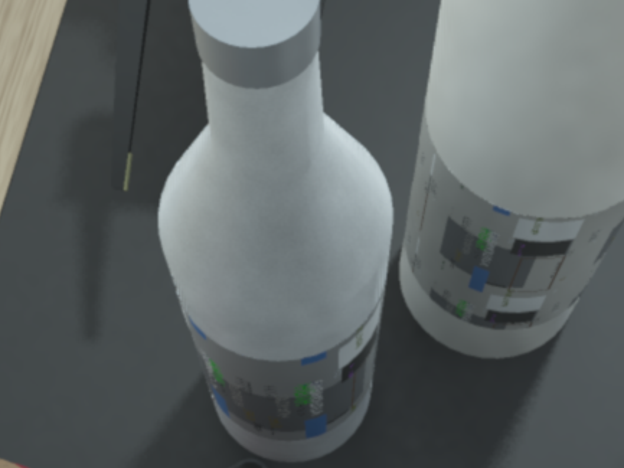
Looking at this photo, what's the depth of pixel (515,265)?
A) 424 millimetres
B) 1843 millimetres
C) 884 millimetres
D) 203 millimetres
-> A
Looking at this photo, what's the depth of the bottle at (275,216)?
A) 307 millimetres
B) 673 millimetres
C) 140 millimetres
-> A
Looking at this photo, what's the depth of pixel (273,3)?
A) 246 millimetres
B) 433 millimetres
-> A
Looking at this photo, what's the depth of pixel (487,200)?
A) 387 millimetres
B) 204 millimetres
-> A
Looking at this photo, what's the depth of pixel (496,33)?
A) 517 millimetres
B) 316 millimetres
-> B
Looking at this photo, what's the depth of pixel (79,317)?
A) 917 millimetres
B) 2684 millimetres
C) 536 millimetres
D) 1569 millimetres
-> C
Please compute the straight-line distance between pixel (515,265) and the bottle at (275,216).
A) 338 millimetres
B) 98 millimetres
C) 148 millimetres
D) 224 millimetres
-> C
